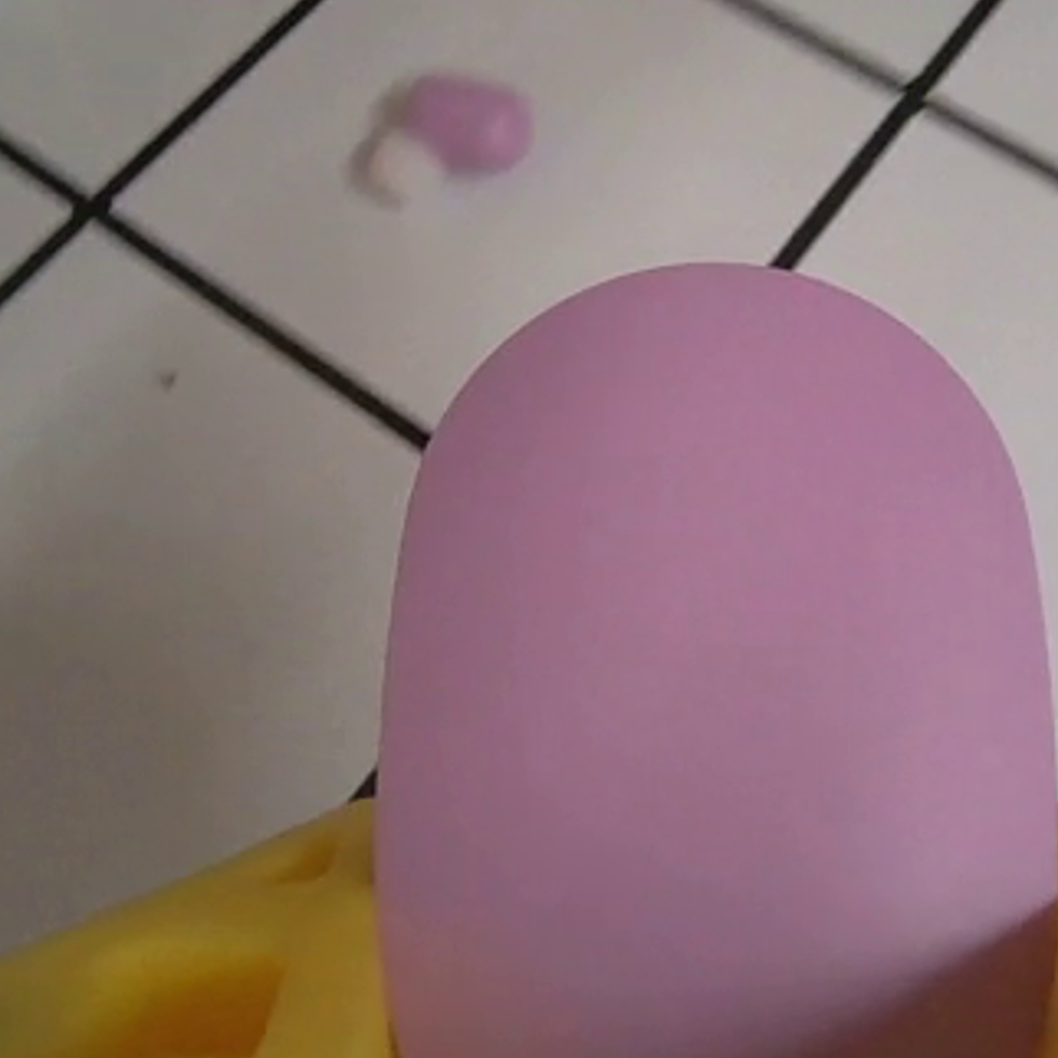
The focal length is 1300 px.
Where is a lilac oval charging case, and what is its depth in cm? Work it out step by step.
Pixel: (721, 823)
Edges: (386, 729), (1049, 729)
Apparent size = 1049 - 386 = 663 px
Actual size ≈ 3.9 cm
Distance = focal length · actual size / apparent size = 1300 · 3.9 / 663 = 7.6 cm
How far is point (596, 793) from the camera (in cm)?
7.1
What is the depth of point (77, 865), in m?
0.17
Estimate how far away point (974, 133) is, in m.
0.22
